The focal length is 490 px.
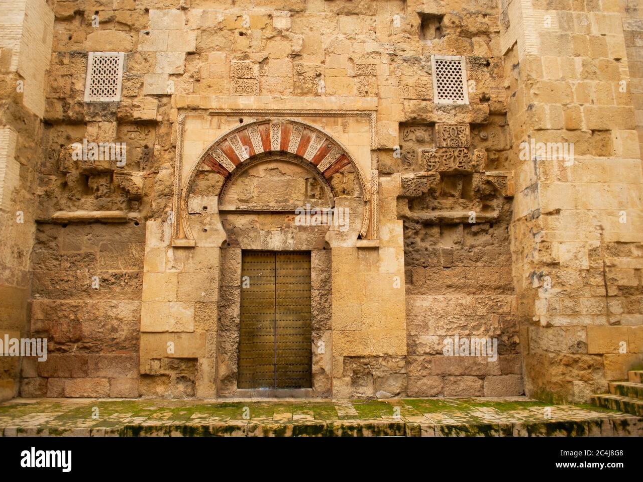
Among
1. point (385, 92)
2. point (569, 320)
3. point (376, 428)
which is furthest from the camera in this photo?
point (385, 92)

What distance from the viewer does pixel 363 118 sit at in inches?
264

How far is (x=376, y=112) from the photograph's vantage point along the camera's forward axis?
22.1 feet

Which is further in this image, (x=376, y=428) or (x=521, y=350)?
(x=521, y=350)

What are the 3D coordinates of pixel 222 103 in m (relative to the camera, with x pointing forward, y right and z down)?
(6.62, -1.34, -1.86)

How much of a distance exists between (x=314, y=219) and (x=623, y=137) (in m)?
4.08

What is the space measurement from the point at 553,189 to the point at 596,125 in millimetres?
1080

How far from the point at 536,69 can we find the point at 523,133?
0.83 metres

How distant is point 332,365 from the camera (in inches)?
242

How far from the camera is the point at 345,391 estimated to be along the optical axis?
608 cm

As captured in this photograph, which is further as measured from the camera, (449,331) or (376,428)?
(449,331)

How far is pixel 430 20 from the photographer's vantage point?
7.23 metres

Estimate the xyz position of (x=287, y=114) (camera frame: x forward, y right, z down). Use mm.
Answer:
(6657, -466, -1718)

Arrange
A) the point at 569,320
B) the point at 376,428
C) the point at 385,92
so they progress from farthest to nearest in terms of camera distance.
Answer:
the point at 385,92 > the point at 569,320 > the point at 376,428

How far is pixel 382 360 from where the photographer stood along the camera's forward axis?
20.2 feet

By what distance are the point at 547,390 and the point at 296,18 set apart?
5.92 metres

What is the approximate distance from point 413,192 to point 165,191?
3.31m

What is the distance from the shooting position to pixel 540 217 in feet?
19.8

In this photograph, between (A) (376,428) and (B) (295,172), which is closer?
(A) (376,428)

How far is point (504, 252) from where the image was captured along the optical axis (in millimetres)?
6763

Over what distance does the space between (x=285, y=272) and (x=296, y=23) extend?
3543 millimetres

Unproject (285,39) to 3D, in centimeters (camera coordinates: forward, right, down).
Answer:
(690, -50, -283)

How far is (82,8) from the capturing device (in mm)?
6992
